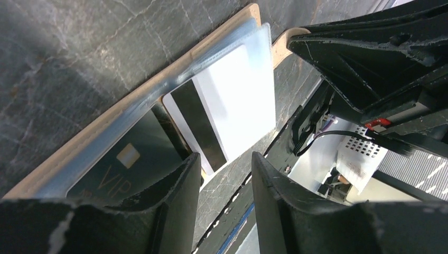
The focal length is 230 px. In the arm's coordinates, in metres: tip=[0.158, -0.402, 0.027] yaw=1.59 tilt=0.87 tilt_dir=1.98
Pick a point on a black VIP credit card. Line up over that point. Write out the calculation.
Black VIP credit card: pixel (143, 157)
Where the gripper would land: (208, 146)
Gap right in the picture ≈ -0.046 m
Gap up in the picture ≈ 0.020 m (measured parallel to the ground, though from here the point appears below the landing spot)
Picture right, in the arm's axes = (cos(yaw), sin(yaw)) = (cos(1.59), sin(1.59)) = (-0.019, 1.000)
Picture up, in the arm's axes = (-sin(yaw), cos(yaw)) = (-1.000, -0.019)
Move = gap right · picture right + gap up · picture up = -0.046 · (-0.019, 1.000) + 0.020 · (-1.000, -0.019) = (-0.019, -0.046) m
Goal = tip + move = (0.158, -0.402) + (-0.019, -0.046) = (0.139, -0.448) m
Length of the move = √((-0.019)² + (-0.046)²) = 0.050 m
Already lined up (within 0.02 m)? 0.050 ≥ 0.02, so no
